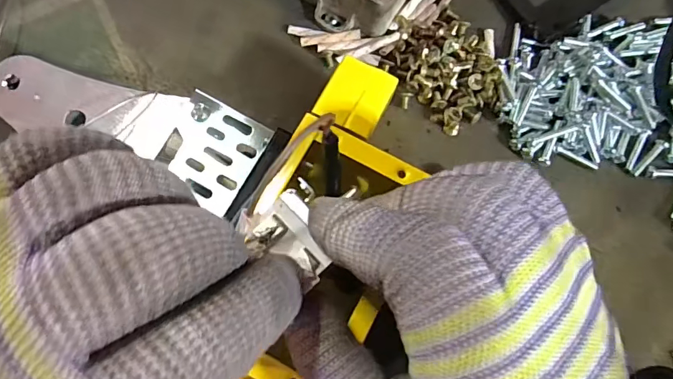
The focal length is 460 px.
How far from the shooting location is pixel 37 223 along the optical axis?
0.090 m

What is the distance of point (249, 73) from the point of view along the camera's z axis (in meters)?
0.230

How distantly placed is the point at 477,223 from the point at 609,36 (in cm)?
17.8

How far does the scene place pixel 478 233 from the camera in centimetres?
11.8

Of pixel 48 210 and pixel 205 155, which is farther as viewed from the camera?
pixel 205 155

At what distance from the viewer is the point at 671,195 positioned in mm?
227

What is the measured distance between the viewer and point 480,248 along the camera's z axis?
0.119 meters

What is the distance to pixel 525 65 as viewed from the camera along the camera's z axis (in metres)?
0.230

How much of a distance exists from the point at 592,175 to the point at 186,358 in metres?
0.209

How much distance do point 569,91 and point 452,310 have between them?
6.62 inches

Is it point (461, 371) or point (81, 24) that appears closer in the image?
point (461, 371)

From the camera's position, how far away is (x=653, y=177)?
22.6 centimetres

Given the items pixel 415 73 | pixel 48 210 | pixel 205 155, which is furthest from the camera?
pixel 415 73

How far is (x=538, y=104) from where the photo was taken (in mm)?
227

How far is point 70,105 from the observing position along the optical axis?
0.648 ft

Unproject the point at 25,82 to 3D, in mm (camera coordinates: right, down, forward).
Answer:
(-141, -49, 198)

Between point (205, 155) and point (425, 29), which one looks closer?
point (205, 155)

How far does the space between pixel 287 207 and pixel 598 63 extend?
0.177 metres

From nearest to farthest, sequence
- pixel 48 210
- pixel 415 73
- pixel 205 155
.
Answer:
1. pixel 48 210
2. pixel 205 155
3. pixel 415 73

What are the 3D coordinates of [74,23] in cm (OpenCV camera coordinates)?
(-13.9, -8.8, 23.1)

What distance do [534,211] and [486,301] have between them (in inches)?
1.64

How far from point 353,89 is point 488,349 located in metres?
0.119

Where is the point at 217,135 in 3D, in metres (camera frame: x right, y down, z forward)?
(-0.052, -0.024, 0.197)
